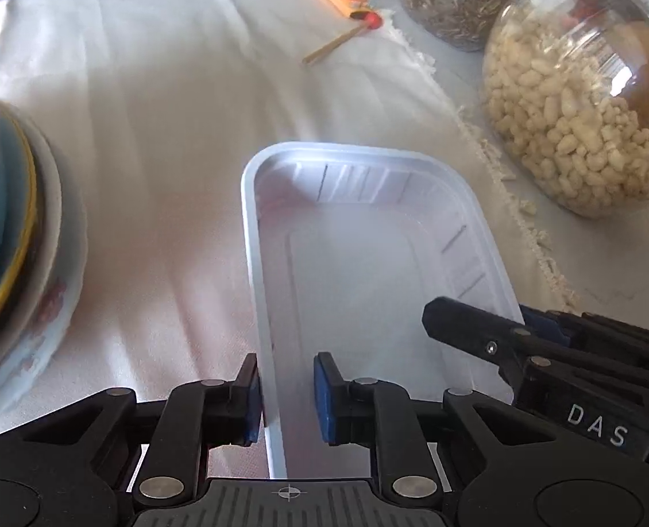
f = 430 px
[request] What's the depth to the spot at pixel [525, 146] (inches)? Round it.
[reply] approximately 15 in
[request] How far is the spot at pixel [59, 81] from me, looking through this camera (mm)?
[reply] approximately 251 mm
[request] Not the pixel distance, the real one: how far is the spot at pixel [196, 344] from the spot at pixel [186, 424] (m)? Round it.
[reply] approximately 0.14 m
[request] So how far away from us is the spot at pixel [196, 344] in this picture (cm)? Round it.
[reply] approximately 21 cm
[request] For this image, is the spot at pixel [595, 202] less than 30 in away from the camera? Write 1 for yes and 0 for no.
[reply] 1
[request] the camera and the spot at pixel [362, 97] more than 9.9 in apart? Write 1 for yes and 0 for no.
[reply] 1
